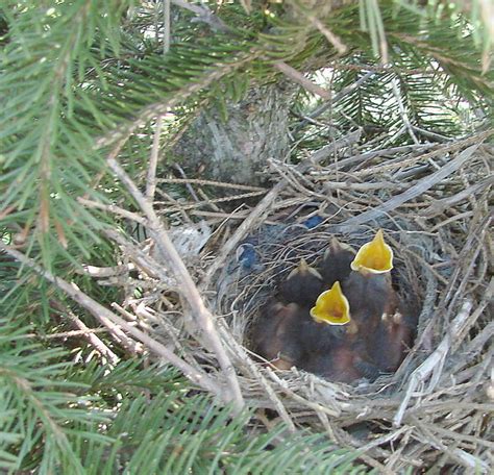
The span of the baby bird at (377, 304) from edge to edge is 0.03 meters.
The physical length of the twig at (433, 364) comes to roughly 0.07 meters.
The real-world width of the bird chick at (278, 334) is close to 0.03 meters.
